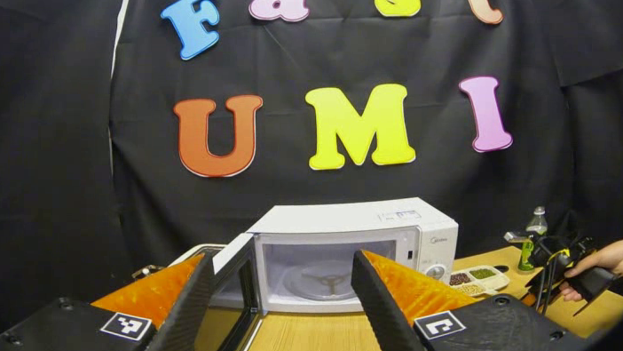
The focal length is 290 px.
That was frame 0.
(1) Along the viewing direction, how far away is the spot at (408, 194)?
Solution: It's roughly 86.2 centimetres from the lens.
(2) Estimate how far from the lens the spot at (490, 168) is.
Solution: I'd say 83.5 centimetres.
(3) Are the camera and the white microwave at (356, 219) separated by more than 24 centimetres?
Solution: yes
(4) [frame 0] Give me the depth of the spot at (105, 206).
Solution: Roughly 83.3 centimetres.
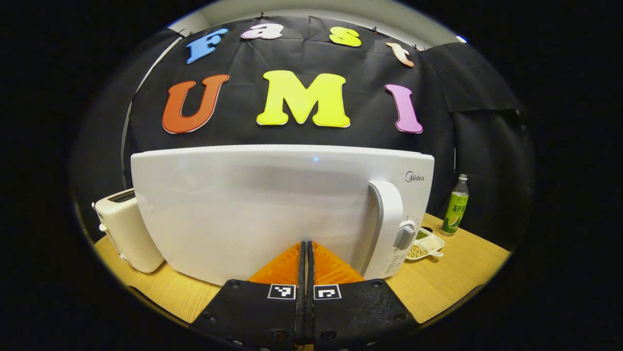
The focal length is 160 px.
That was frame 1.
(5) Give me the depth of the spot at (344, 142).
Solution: Depth: 54.3 centimetres.
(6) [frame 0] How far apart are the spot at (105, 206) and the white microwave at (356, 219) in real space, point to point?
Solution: Around 86.7 centimetres.
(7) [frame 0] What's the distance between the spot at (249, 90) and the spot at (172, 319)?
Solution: They're about 89.8 centimetres apart.
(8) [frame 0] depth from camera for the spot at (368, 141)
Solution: Depth: 87.2 centimetres.
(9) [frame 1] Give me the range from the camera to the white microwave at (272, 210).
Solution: I'd estimate 13.5 centimetres.
